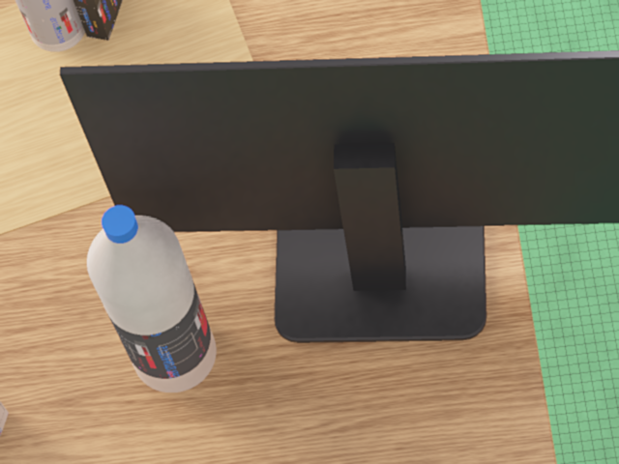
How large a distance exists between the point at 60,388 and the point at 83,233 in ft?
0.585

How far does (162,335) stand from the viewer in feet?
5.414

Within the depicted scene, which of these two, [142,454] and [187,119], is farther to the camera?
[142,454]

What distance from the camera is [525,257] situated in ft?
8.505

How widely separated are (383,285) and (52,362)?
35.4 cm

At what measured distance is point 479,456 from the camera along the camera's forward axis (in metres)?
1.723

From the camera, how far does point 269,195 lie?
65.73 inches

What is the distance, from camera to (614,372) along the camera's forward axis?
250.0 centimetres

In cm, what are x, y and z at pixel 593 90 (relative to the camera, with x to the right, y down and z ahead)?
(24.2, -12.1, 147.9)

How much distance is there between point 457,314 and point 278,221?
216mm

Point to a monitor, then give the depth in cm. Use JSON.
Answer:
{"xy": [363, 170], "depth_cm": 156.3}

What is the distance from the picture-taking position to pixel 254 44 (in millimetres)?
1958

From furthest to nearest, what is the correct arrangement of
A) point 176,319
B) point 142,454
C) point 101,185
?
point 101,185, point 142,454, point 176,319

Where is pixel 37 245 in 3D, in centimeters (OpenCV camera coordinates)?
(-29.4, 1.4, 187.1)

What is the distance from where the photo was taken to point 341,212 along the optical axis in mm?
1639

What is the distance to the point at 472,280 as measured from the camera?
1.796 m

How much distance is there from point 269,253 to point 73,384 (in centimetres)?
24.7
